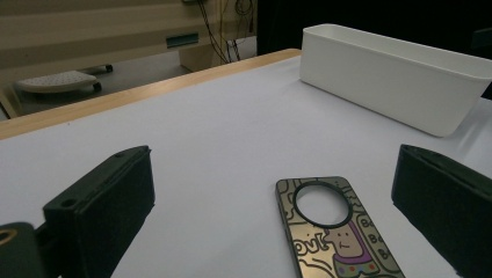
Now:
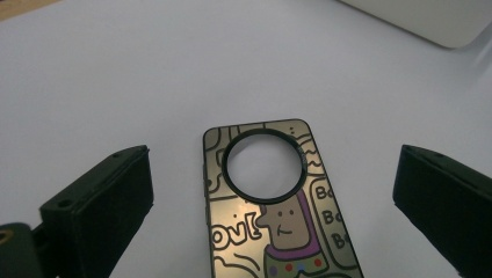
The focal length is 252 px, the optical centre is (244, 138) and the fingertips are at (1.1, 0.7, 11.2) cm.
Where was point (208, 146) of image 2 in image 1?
[281, 190]
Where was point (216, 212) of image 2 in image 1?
[294, 232]
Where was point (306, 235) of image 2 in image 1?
[360, 249]
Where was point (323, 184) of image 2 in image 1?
[365, 218]
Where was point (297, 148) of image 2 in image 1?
[343, 194]
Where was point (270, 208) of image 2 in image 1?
[331, 231]
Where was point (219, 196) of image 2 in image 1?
[295, 221]
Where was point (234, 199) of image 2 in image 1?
[305, 224]
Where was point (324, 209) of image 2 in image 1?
[369, 233]
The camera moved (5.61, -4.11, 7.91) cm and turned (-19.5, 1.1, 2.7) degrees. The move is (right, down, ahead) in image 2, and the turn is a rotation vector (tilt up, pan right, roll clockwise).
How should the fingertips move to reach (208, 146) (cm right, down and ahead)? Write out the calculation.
In image 1: (281, 190)
Lens distortion: small
Without the rotation = (281, 190) rotated by (19.5, -1.1, -2.7) degrees = (276, 102)
Parallax in x = 276 − 208 = 68 px
Pixels from centre = 276 − 244 = 32 px
Depth = (focal length × move right − pixels from centre × move ahead) ÷ parallax = (252 × 5.61 − 32 × 7.91) ÷ 68 = (1413.72 − 253.12) ÷ 68 = 1160.6 ÷ 68 = 17.1 cm
Right of the camera = (x − centre x) × depth ÷ focal length = (208 − 244) × 17.1 ÷ 252 = -2.4 cm
Down from the camera = (y − centre y) × depth ÷ focal length = (146 − 138) × 17.1 ÷ 252 = 0.5 cm
Offset = (right, down, depth) − fingertips = (-2.4, 0.5, 17.1) − (1.1, 0.7, 11.2) = (-3.5, -0.2, 5.9) cm
If I closed now, would that point be between the fingertips? no
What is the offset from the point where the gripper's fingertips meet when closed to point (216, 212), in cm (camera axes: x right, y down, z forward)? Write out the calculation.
In image 1: (294, 232)
Lens distortion: small
Without the rotation = (294, 232) rotated by (19.5, -1.1, -2.7) degrees = (288, 140)
Parallax in x = 288 − 216 = 72 px
Pixels from centre = 288 − 244 = 44 px
Depth = (focal length × move right − pixels from centre × move ahead) ÷ parallax = (252 × 5.61 − 44 × 7.91) ÷ 72 = (1413.72 − 348.04) ÷ 72 = 1065.68 ÷ 72 = 14.8 cm
Right of the camera = (x − centre x) × depth ÷ focal length = (216 − 244) × 14.8 ÷ 252 = -1.6 cm
Down from the camera = (y − centre y) × depth ÷ focal length = (212 − 138) × 14.8 ÷ 252 = 4.3 cm
Offset = (right, down, depth) − fingertips = (-1.6, 4.3, 14.8) − (1.1, 0.7, 11.2) = (-2.7, 3.6, 3.6) cm
If I closed now, would that point be between the fingertips? no
